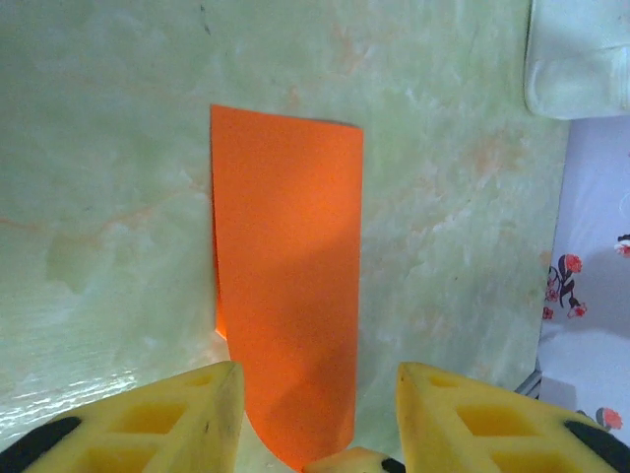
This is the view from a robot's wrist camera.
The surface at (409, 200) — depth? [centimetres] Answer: 27.8 centimetres
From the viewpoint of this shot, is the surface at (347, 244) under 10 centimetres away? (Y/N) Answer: N
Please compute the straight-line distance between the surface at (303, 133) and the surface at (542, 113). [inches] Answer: 14.7 inches
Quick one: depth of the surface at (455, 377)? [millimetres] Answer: 81 millimetres
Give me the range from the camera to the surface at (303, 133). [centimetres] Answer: 19.5 centimetres
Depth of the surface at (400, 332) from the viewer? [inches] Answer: 11.6 inches
